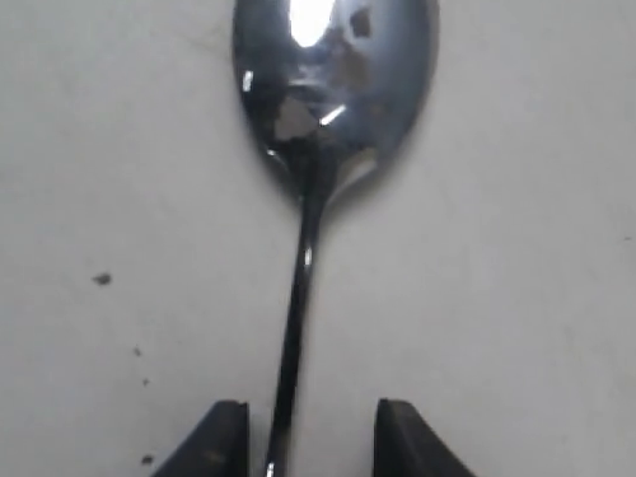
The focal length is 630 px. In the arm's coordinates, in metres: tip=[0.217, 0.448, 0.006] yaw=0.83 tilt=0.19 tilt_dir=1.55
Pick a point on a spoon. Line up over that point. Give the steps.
Spoon: pixel (332, 76)
Going straight down, the gripper lands at: (303, 408)
Gap right in the image ~ 0.003 m
Gap up in the image ~ 0.068 m
Image right, in the arm's axes = (cos(yaw), sin(yaw)) = (cos(0.83), sin(0.83)) = (0.675, 0.738)
Image up, in the arm's axes = (-sin(yaw), cos(yaw)) = (-0.738, 0.675)
Move = gap right * image right + gap up * image up = 0.003 * (0.675, 0.738) + 0.068 * (-0.738, 0.675) = (-0.048, 0.048) m
Target = tip + move = (0.217, 0.448) + (-0.048, 0.048) = (0.169, 0.496) m
Distance to move = sqrt((-0.048)**2 + 0.048**2) = 0.068 m
Lined up before the move (within 0.02 m)? 0.068 >= 0.02, so no
